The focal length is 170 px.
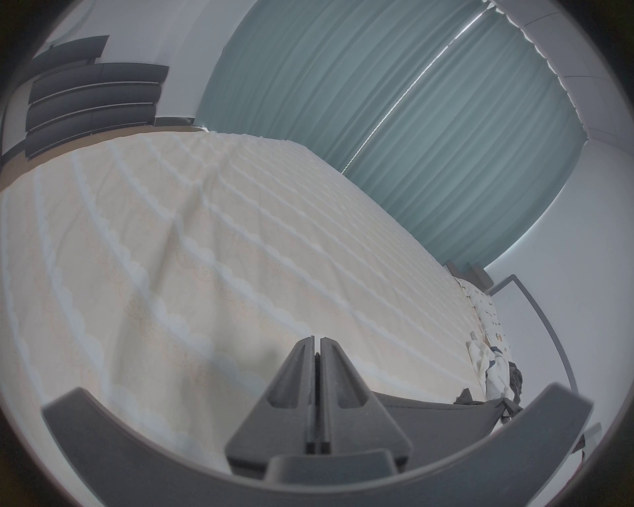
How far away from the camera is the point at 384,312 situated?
1.004 ft

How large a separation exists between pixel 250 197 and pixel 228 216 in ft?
0.266

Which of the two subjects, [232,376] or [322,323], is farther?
[322,323]

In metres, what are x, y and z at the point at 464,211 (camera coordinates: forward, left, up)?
(1.158, -1.273, 0.361)

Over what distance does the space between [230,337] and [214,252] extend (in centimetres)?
10.1

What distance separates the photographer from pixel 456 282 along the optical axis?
108.8 centimetres

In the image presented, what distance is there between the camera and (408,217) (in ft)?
4.423

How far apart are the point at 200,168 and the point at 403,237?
0.921 metres

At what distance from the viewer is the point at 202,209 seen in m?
0.218

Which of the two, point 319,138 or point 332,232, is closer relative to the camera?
point 332,232

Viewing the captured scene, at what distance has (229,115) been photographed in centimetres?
124.5

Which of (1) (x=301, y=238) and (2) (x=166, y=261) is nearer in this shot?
(2) (x=166, y=261)

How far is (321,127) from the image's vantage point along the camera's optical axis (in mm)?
1162

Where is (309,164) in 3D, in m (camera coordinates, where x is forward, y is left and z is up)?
(0.749, 0.028, 0.419)

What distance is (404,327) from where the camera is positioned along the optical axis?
313mm

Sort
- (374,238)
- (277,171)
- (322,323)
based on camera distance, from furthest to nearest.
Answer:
1. (374,238)
2. (277,171)
3. (322,323)

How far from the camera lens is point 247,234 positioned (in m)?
0.240

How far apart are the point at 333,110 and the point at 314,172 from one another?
0.849 m

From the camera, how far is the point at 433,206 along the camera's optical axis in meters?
1.231

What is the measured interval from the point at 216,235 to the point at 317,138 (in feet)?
4.463

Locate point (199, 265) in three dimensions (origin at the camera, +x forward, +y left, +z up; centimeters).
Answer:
(16.6, 12.7, -1.3)

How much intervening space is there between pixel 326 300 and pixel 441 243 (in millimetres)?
1626

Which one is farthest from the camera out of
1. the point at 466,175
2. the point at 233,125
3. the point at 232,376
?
the point at 233,125
